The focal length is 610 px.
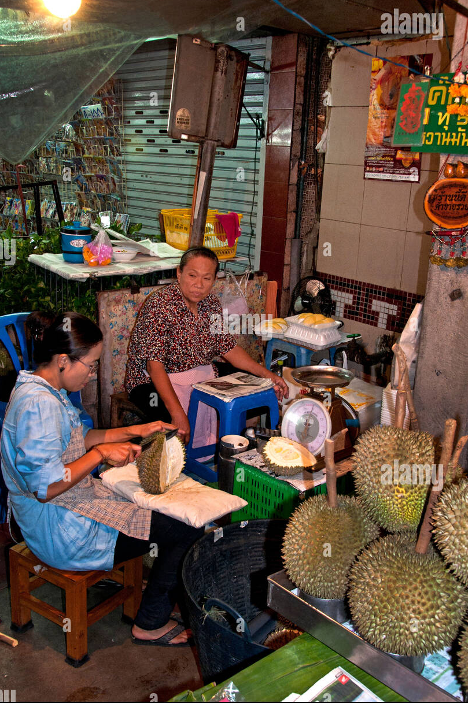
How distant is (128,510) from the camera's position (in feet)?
8.52

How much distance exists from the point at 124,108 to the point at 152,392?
6.05m

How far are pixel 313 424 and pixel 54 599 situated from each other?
162 cm

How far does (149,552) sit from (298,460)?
82cm

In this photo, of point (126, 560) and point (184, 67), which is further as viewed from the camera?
point (184, 67)

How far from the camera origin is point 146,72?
785 centimetres

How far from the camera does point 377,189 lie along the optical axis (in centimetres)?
543

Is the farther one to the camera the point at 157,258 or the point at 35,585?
the point at 157,258

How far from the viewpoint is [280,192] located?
20.0ft

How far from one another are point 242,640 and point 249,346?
345 cm

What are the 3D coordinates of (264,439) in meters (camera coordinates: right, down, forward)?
(0.15, 0.43, 2.97)

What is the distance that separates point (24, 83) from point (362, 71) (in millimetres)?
2850

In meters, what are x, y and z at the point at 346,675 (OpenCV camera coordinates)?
(0.25, 0.71, 1.34)

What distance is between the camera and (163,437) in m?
2.57

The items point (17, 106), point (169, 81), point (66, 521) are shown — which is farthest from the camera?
point (169, 81)

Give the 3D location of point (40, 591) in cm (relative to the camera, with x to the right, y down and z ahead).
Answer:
(-102, 127, 324)

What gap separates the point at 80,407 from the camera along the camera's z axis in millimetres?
3889

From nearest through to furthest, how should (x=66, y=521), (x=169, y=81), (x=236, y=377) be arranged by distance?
(x=66, y=521) → (x=236, y=377) → (x=169, y=81)

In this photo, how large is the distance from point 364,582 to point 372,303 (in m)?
4.57

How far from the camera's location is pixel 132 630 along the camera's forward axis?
112 inches

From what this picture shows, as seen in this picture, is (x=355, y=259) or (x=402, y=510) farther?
(x=355, y=259)

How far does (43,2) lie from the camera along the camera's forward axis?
162 inches

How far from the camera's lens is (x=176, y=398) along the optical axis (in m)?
3.56
